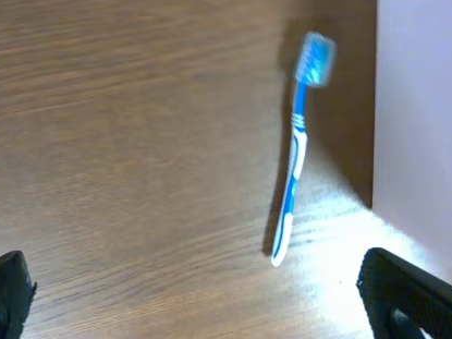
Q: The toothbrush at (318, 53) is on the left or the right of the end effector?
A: For the toothbrush at (318, 53), it's right.
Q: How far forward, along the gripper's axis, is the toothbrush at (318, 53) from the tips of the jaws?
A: 19.4 cm from the fingertips.
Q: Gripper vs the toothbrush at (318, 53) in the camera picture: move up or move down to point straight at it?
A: In the picture, up.
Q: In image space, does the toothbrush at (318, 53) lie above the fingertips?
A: Yes.
